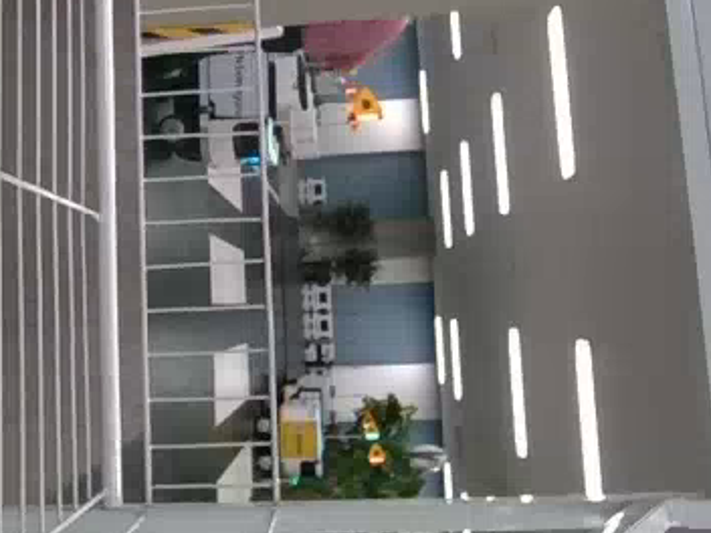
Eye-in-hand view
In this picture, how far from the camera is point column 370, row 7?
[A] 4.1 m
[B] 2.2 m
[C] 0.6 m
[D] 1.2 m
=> B
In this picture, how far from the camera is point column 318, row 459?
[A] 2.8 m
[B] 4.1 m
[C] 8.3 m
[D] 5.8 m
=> C
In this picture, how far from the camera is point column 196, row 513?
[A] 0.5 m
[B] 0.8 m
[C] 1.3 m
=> A
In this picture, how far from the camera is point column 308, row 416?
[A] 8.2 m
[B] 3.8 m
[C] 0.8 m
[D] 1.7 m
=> A
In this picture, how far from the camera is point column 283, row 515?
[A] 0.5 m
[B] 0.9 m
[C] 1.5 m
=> A
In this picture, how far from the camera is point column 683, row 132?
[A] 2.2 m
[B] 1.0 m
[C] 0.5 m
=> C
